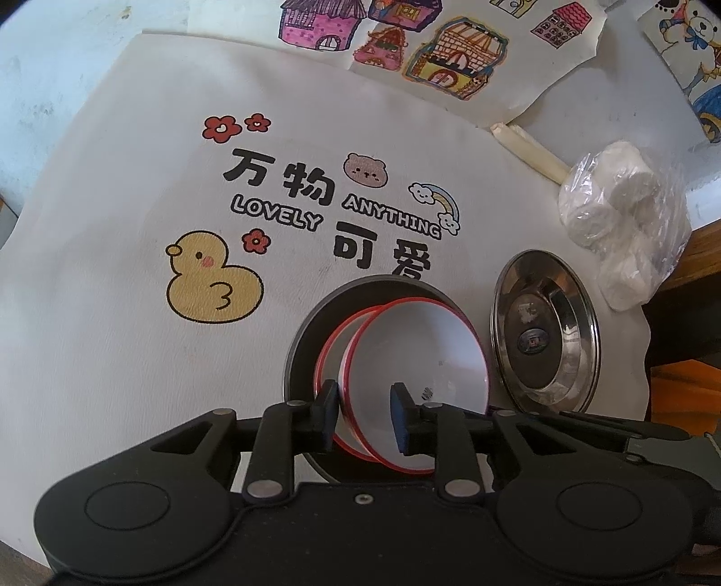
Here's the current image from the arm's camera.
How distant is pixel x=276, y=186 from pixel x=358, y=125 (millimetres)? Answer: 108mm
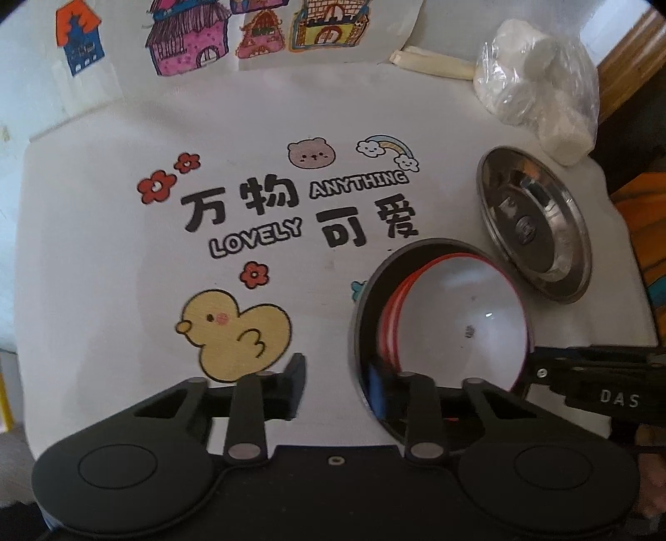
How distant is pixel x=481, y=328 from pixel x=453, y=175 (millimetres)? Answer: 169mm
